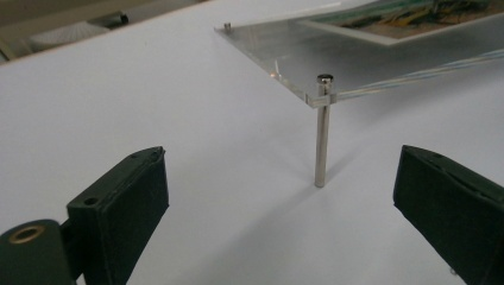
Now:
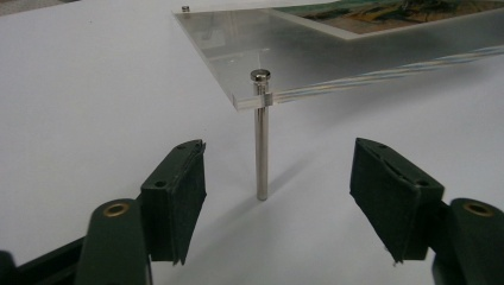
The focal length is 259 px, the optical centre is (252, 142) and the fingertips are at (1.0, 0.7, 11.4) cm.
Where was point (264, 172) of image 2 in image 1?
[323, 162]
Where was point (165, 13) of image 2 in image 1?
[208, 30]
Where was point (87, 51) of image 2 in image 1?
[147, 69]
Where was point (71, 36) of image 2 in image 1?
[132, 57]
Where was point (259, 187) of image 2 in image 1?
[317, 175]
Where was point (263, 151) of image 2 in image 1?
[322, 142]
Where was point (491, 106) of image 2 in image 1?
out of view
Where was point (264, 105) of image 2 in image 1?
[329, 103]
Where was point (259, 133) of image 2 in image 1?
[321, 128]
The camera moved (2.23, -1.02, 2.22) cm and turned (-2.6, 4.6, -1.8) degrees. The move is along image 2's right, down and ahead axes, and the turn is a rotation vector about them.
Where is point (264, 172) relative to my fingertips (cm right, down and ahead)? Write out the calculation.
Match in image 1: (323, 162)
Lens distortion: small
With the camera's turn undone = (323, 162) rotated by (2.6, -4.6, 1.8) degrees = (300, 152)
Shift in x = 300 - 264 = 36 px
Pixels from centre = 300 - 252 = 48 px
Depth = (focal length × move right - pixels from centre × move ahead) / shift = (259 × 2.23 - 48 × 2.22) / 36 = (577.57 - 106.56) / 36 = 471.01 / 36 = 13.1 cm
Right of the camera = (x - centre x) × depth / focal length = (264 - 252) × 13.1 / 259 = 0.6 cm
Down from the camera = (y - centre y) × depth / focal length = (172 - 142) × 13.1 / 259 = 1.5 cm
Offset = (right, down, depth) - fingertips = (0.6, 1.5, 13.1) - (1.0, 0.7, 11.4) = (-0.4, 0.8, 1.7) cm
Is that point where the fingertips would close? maybe
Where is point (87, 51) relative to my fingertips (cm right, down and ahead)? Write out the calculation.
Match in image 1: (147, 69)
Lens distortion: small
With the camera's turn undone = (147, 69) rotated by (2.6, -4.6, 1.8) degrees = (123, 49)
Shift in x = 123 - 87 = 36 px
Pixels from centre = 123 - 252 = -129 px
Depth = (focal length × move right - pixels from centre × move ahead) / shift = (259 × 2.23 - (-129) × 2.22) / 36 = (577.57 - (-286.38)) / 36 = 863.95 / 36 = 24.0 cm
Right of the camera ≈ -15.5 cm
Down from the camera ≈ -8.6 cm
Offset = (right, down, depth) - fingertips = (-15.5, -8.6, 24.0) - (1.0, 0.7, 11.4) = (-16.5, -9.3, 12.6) cm
Is that point where the fingertips would close? no
